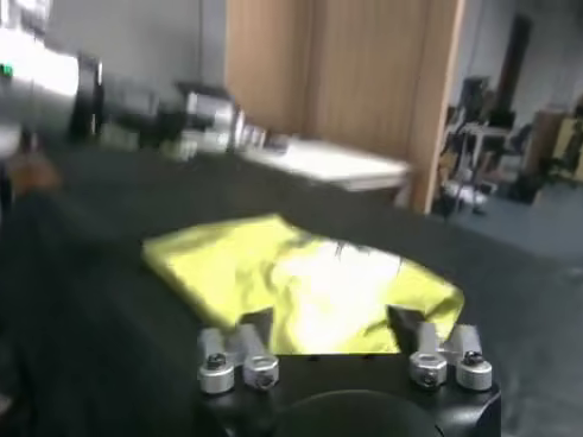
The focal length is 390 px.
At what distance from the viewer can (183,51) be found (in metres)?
3.315

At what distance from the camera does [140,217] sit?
588 millimetres

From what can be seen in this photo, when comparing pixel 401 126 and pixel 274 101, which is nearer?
pixel 401 126

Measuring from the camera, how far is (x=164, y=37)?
10.470 feet

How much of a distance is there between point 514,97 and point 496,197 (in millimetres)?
2936

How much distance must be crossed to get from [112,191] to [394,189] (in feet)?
3.247

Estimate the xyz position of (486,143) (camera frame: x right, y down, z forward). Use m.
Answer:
(2.907, -1.123, 5.666)

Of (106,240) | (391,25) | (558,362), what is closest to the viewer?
(558,362)

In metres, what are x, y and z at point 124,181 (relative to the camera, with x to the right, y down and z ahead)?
(-0.322, -0.072, 0.772)

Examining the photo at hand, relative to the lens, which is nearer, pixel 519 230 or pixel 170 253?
pixel 170 253

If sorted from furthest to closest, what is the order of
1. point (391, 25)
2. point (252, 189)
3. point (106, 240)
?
1. point (391, 25)
2. point (252, 189)
3. point (106, 240)

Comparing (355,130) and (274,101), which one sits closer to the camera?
(355,130)

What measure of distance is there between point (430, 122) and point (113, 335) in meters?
1.233

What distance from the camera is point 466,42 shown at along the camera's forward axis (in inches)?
239.23

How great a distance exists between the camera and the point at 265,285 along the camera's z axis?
0.327 meters

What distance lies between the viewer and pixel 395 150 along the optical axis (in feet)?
5.598

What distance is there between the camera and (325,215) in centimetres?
67.9

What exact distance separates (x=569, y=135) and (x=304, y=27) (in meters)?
5.666

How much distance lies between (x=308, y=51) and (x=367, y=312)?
90.04 inches

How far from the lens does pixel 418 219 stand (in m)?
0.706

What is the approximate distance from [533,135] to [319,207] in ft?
22.509

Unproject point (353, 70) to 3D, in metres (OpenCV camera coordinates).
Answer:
(0.280, -0.666, 1.756)

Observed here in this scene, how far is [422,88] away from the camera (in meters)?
1.516
